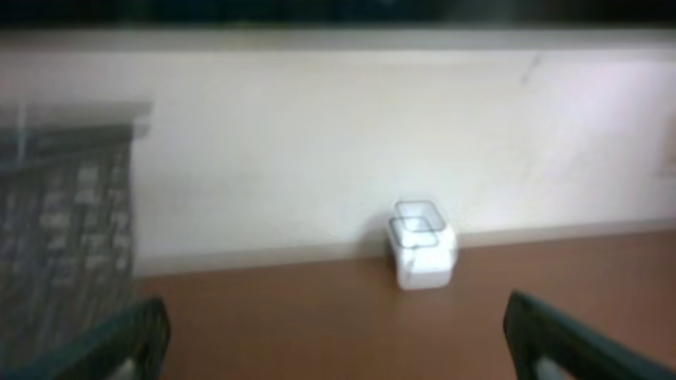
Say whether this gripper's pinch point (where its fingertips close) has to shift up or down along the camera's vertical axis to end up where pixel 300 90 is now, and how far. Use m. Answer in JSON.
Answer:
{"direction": "up", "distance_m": 0.205}

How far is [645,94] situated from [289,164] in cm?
72.9

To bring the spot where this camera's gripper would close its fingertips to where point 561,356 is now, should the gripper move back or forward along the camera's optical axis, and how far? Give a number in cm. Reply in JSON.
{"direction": "back", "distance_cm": 2.3}

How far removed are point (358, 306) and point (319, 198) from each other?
0.215 m

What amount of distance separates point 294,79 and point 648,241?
30.88 inches

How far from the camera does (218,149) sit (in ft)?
1.931

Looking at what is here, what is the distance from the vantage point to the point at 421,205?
2.219ft

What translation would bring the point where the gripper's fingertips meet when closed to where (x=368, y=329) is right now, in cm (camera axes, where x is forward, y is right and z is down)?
(35.6, 3.9, 15.0)

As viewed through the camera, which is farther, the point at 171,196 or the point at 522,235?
the point at 522,235

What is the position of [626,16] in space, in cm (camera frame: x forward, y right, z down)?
(64.6, 54.7, -33.2)

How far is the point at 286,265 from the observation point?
2.074 feet

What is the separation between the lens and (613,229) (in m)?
0.763

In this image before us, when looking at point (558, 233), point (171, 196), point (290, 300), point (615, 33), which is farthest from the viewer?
point (558, 233)

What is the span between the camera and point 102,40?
519mm

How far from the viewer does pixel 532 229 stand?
733 mm

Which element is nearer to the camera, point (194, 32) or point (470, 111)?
point (194, 32)

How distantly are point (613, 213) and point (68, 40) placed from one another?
108.1 cm

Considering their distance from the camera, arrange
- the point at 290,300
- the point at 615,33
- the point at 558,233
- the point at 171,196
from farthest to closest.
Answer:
the point at 558,233, the point at 615,33, the point at 171,196, the point at 290,300

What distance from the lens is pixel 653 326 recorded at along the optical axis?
1.457 ft

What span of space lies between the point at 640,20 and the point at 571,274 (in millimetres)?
514

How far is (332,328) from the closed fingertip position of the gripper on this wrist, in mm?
390

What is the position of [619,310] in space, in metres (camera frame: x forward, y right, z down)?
(0.478, 0.395, 0.170)

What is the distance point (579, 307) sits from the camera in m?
0.488

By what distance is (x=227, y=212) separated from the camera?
0.620 metres

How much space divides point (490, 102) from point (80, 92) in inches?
27.60

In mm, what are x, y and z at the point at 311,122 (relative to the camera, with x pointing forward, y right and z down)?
(601, -50, -118)
